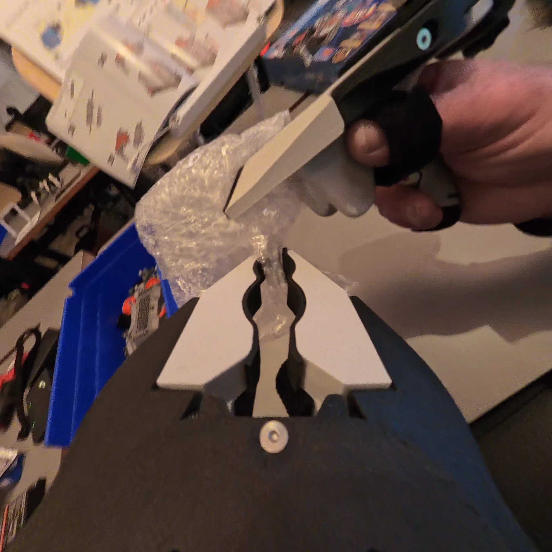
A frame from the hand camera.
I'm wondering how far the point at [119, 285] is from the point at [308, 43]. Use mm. 648
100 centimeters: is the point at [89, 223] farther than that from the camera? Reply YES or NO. YES
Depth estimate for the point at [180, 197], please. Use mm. 130
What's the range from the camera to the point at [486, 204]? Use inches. 5.4
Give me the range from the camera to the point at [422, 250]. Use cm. 26.7
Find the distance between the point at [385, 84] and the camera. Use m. 0.091
